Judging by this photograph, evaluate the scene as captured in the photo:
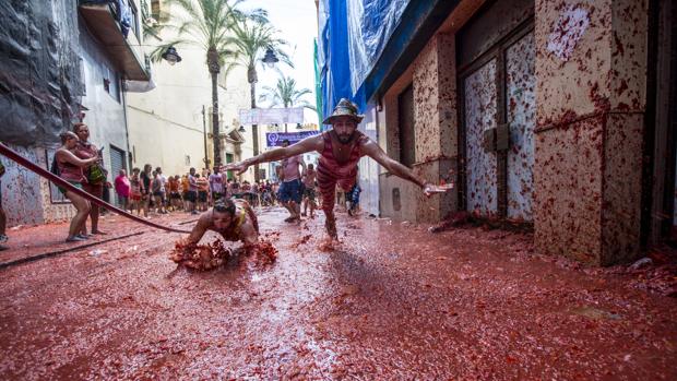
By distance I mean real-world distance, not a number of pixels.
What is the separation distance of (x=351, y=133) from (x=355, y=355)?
2593 millimetres

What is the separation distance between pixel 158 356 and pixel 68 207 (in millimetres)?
10733

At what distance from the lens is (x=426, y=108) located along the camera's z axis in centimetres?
536

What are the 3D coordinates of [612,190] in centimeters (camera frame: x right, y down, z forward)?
(191, 0, 229)

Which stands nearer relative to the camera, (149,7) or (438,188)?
(438,188)

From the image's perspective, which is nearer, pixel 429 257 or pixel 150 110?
pixel 429 257

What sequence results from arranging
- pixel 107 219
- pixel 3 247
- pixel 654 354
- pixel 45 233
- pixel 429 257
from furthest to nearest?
pixel 107 219
pixel 45 233
pixel 3 247
pixel 429 257
pixel 654 354

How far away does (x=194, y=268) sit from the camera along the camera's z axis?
9.98 feet

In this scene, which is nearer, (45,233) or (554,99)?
(554,99)

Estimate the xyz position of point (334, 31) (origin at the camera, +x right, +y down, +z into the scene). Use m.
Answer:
(-0.10, -4.19, 8.64)

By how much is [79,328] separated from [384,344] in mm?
1738

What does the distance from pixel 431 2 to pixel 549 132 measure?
2528 millimetres

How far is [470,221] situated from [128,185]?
9674 mm

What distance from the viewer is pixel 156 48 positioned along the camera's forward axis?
59.6 ft

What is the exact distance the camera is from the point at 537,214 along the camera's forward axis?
2.94m

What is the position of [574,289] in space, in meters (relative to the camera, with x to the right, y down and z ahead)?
(1.48, 0.62, 2.06)

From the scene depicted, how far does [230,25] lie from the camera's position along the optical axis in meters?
17.5

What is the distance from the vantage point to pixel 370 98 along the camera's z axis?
8.92 meters

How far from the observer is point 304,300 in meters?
2.16

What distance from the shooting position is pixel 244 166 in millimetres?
3180

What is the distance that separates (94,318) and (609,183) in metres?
3.49

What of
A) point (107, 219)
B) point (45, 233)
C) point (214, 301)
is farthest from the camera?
point (107, 219)

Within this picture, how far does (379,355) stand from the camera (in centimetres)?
144
